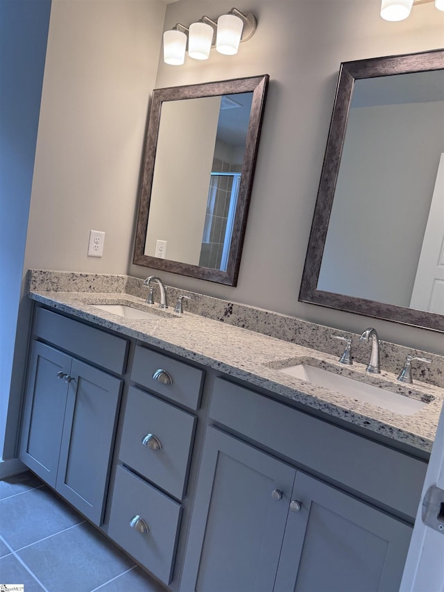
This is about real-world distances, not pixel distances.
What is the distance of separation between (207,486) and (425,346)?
79 cm

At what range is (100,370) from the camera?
5.17ft

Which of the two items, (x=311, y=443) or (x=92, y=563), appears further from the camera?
(x=92, y=563)

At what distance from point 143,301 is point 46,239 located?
0.52 metres

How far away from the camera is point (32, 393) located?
6.12ft

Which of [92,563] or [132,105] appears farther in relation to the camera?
[132,105]

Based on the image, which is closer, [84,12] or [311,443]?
[311,443]

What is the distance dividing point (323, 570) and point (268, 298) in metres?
0.97

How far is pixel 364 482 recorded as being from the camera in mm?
951

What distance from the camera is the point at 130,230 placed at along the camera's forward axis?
220 centimetres

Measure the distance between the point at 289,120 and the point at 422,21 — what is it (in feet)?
1.71

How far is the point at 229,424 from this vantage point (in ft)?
3.92

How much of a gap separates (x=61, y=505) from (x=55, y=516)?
7 centimetres

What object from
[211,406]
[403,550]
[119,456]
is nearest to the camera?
[403,550]

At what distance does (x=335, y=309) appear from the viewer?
5.07 feet

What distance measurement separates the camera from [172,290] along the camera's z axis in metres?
2.03

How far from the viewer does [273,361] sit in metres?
1.31

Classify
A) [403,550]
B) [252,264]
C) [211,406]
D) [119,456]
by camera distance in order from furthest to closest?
[252,264] > [119,456] > [211,406] > [403,550]

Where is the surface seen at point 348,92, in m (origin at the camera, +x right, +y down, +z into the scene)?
(0.44, -0.70, 1.51)

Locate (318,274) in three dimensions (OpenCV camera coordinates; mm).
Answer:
(352, -78, 1586)

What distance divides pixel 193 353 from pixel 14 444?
1.19 m

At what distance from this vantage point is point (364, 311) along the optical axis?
1473 mm

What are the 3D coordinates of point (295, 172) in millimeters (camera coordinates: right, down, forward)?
(281, -474, 1671)
